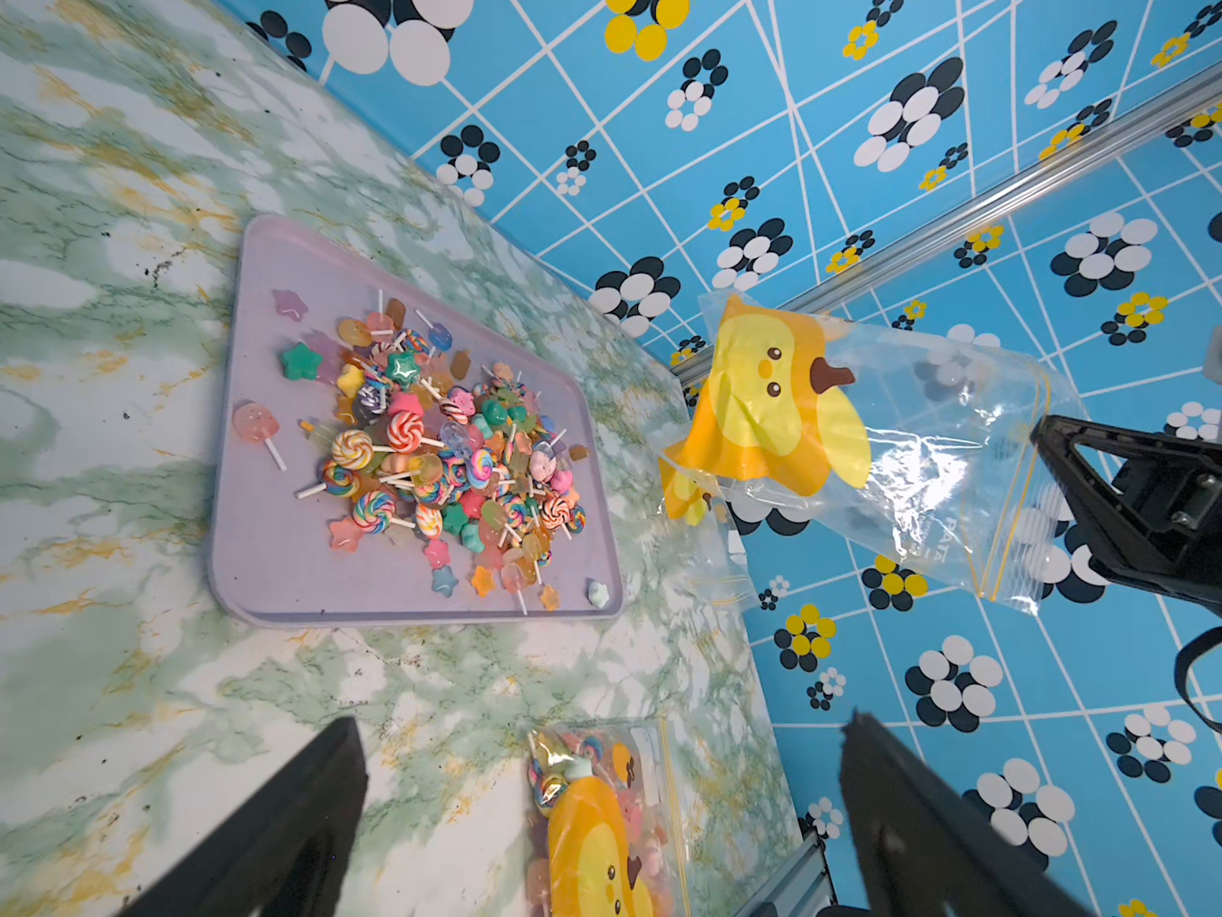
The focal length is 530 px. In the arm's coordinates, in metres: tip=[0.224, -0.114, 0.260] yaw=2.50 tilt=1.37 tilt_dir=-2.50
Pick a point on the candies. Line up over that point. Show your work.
Candies: pixel (432, 459)
Where the gripper would land: (70, 873)
Error right in the image ≈ 0.072 m
Error up in the image ≈ 0.220 m
Image right, in the arm's axes = (cos(yaw), sin(yaw)) = (cos(2.50), sin(2.50)) = (-0.801, 0.598)
Image up, in the arm's axes = (-sin(yaw), cos(yaw)) = (-0.598, -0.801)
Move = error right × image right + error up × image up = 0.072 × (-0.801, 0.598) + 0.220 × (-0.598, -0.801) = (-0.189, -0.133) m
Target = tip + move = (0.224, -0.114) + (-0.189, -0.133) = (0.035, -0.247) m
Length of the move = √((-0.189)² + (-0.133)²) = 0.231 m
Lined up before moving (within 0.02 m)? 0.231 ≥ 0.02, so no
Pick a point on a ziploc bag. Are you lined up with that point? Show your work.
Ziploc bag: pixel (899, 459)
Where the gripper would land: (70, 873)
Error right in the image ≈ 0.191 m
Error up in the image ≈ 0.164 m
Image right, in the arm's axes = (cos(yaw), sin(yaw)) = (cos(2.50), sin(2.50)) = (-0.801, 0.598)
Image up, in the arm's axes = (-sin(yaw), cos(yaw)) = (-0.598, -0.801)
Move = error right × image right + error up × image up = 0.191 × (-0.801, 0.598) + 0.164 × (-0.598, -0.801) = (-0.251, -0.017) m
Target = tip + move = (0.224, -0.114) + (-0.251, -0.017) = (-0.027, -0.131) m
Length of the move = √((-0.251)² + (-0.017)²) = 0.252 m
Lined up (within 0.02 m)? 0.252 ≥ 0.02, so no
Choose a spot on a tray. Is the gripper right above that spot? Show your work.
Tray: pixel (269, 566)
Where the gripper would land: (70, 873)
Error right in the image ≈ 0.017 m
Error up in the image ≈ 0.130 m
Image right, in the arm's axes = (cos(yaw), sin(yaw)) = (cos(2.50), sin(2.50)) = (-0.801, 0.598)
Image up, in the arm's axes = (-sin(yaw), cos(yaw)) = (-0.598, -0.801)
Move = error right × image right + error up × image up = 0.017 × (-0.801, 0.598) + 0.130 × (-0.598, -0.801) = (-0.091, -0.094) m
Target = tip + move = (0.224, -0.114) + (-0.091, -0.094) = (0.133, -0.208) m
Length of the move = √((-0.091)² + (-0.094)²) = 0.131 m
Lined up (within 0.02 m)? 0.131 ≥ 0.02, so no
